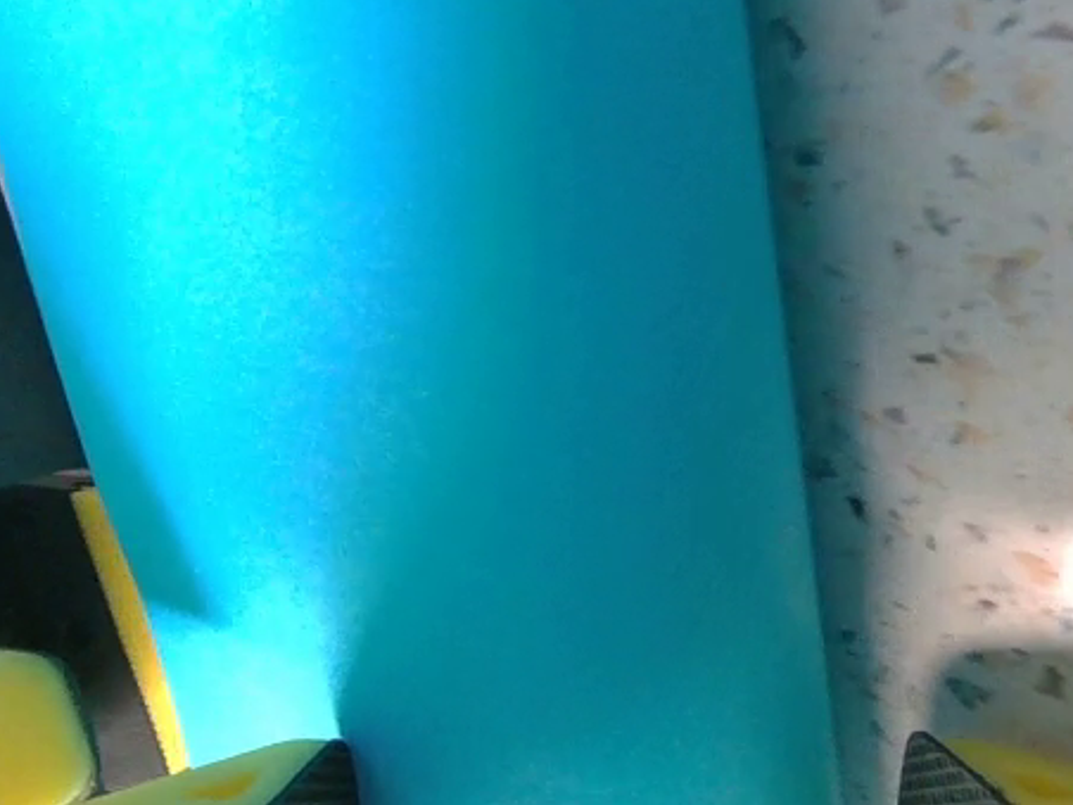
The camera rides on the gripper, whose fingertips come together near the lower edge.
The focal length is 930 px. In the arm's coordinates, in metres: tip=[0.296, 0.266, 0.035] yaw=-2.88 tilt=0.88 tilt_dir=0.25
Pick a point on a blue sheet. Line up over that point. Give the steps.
Blue sheet: at (378, 150)
Where the gripper would land: (629, 784)
Error right in the picture ≈ -0.016 m
Error up in the picture ≈ 0.061 m
Picture right, in the arm's axes = (cos(yaw), sin(yaw)) = (cos(-2.88), sin(-2.88)) = (-0.966, -0.259)
Picture up, in the arm's axes = (-sin(yaw), cos(yaw)) = (0.259, -0.966)
Move = error right * picture right + error up * picture up = -0.016 * (-0.966, -0.259) + 0.061 * (0.259, -0.966) = (0.031, -0.055) m
Target = tip + move = (0.296, 0.266) + (0.031, -0.055) = (0.327, 0.211) m
Distance to move = sqrt(0.031^2 + (-0.055)^2) = 0.063 m
Lined up already (within 0.02 m)? 0.063 >= 0.02, so no
